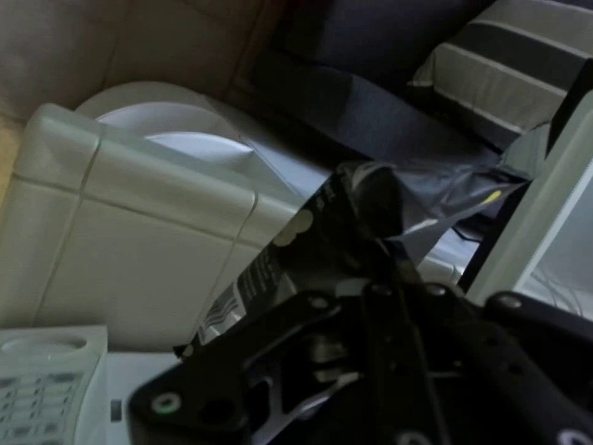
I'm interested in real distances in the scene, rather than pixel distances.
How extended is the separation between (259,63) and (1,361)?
1039mm

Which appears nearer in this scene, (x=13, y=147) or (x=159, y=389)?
(x=159, y=389)

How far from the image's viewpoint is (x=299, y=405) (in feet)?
0.380

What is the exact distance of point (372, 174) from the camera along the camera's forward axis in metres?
0.164

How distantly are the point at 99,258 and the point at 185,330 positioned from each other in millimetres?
125

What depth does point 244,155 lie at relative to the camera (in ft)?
2.592

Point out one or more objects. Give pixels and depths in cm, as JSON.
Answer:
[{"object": "dark packet", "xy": [320, 247], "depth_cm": 17.0}]

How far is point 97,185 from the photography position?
403 mm

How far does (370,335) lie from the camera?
3.92 inches

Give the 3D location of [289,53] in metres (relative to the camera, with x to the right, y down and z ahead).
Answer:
(-0.017, -0.398, 1.069)

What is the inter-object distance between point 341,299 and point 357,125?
72.9 cm

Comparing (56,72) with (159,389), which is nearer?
(159,389)

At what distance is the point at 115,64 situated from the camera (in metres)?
1.183

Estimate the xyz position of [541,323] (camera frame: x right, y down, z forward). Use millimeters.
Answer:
(60, 25, 111)

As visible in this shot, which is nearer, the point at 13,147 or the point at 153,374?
the point at 153,374

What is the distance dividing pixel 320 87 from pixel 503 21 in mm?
412

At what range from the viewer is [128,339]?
1.568 ft

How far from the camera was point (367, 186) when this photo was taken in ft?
0.538
